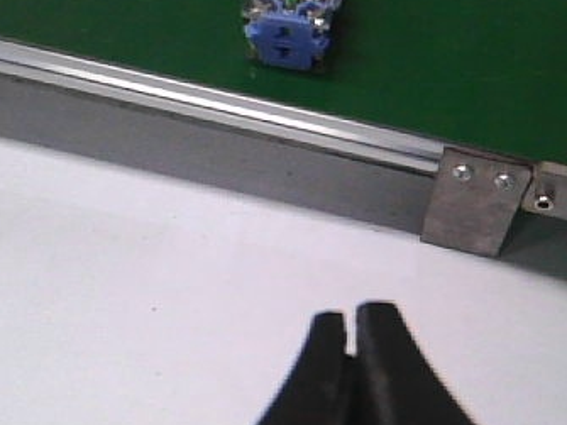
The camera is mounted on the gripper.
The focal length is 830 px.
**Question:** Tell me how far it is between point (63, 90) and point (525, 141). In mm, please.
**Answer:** 179 mm

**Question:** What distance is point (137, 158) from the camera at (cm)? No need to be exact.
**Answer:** 37 cm

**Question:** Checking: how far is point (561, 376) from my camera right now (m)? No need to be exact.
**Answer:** 0.33 m

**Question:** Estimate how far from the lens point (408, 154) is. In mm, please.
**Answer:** 309 mm

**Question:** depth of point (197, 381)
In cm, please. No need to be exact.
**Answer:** 33 cm

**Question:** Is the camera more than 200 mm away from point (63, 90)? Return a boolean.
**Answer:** true

